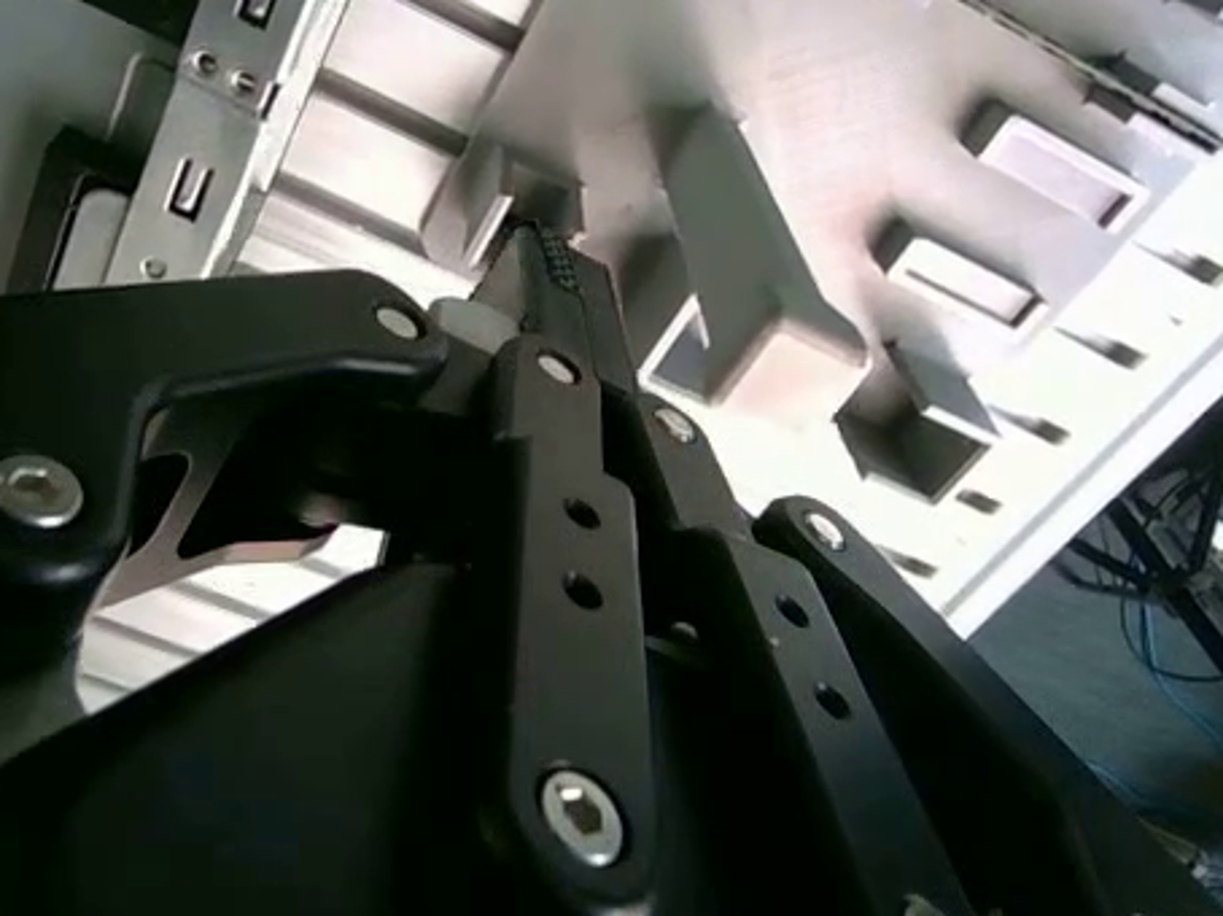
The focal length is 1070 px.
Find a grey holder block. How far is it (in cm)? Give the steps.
Pixel: (941, 435)
Endpoints: (882, 482), (957, 373)
Apparent size = √((957 - 882)² + (482 - 373)²) = 132 px
Real size ≈ 4.8 cm
Distance = focal length × real size / apparent size = 1070 × 4.8 / 132 = 38.9 cm
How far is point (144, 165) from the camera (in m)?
0.194
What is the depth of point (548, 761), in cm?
6.8
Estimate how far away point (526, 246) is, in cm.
16.2
